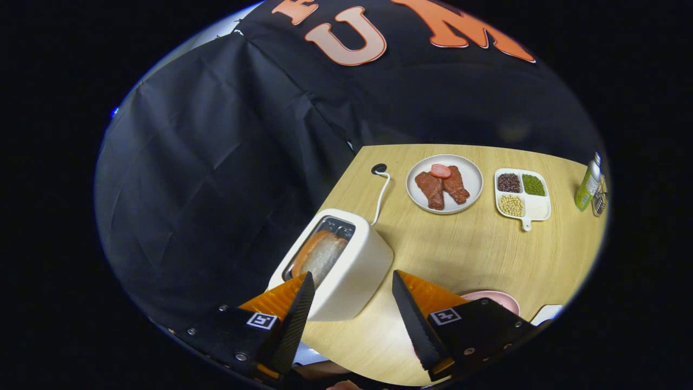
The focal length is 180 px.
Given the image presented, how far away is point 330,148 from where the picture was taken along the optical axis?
960 mm

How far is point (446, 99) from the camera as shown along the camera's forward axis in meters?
0.460

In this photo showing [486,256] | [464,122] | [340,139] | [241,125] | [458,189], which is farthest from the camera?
[340,139]

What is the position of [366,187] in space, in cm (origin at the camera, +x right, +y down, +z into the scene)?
(4.9, -5.2, 56.2)

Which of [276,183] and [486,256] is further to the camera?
[276,183]

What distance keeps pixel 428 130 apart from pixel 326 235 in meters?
0.676

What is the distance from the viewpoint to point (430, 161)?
47.0cm

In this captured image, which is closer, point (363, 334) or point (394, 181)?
point (363, 334)

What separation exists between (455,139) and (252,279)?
44.88 inches

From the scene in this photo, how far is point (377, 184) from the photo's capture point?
0.551 meters

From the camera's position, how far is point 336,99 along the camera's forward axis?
0.777 meters

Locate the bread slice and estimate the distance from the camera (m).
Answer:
(321, 254), 0.249 m

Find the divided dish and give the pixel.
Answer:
[535, 208]

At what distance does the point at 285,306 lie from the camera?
8.3 centimetres

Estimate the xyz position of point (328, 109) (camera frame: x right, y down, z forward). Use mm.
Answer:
(-121, -572, 830)

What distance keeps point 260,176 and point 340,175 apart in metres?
0.481

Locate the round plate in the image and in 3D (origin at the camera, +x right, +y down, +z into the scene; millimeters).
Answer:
(472, 172), at (317, -88, 381)

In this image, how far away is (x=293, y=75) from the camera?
26.45 inches

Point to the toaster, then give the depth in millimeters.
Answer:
(346,271), 221 millimeters

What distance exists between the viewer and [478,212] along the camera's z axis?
32.7 cm

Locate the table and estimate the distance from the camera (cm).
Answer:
(465, 254), 28.6 cm

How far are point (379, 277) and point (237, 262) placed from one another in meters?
0.653
